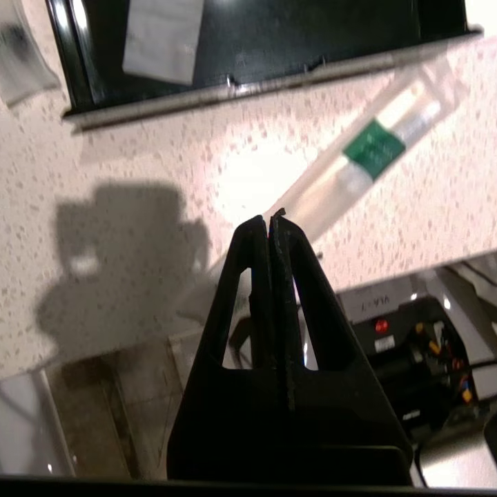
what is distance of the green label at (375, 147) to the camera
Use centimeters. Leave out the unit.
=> 26.1
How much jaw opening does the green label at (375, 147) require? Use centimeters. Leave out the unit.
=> 2.6
